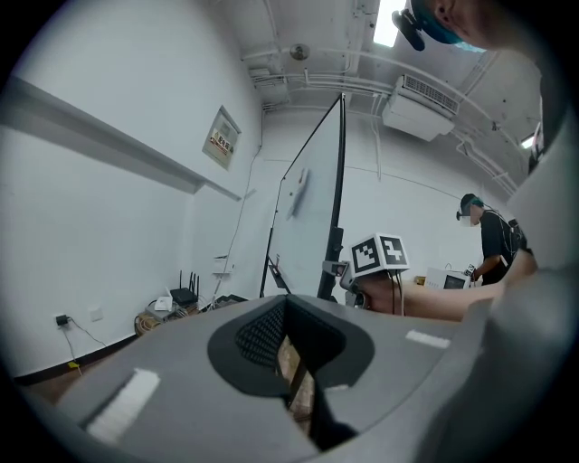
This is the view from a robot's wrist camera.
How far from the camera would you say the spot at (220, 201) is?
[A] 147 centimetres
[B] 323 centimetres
A
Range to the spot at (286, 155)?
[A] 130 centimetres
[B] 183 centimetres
B
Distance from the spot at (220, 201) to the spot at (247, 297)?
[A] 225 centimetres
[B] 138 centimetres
B
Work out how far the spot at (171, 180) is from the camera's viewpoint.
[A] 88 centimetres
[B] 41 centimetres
A
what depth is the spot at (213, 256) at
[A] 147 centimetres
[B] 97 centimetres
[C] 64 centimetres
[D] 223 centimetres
A
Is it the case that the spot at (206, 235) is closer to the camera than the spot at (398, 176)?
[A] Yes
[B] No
A
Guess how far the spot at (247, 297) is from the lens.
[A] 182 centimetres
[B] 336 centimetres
A
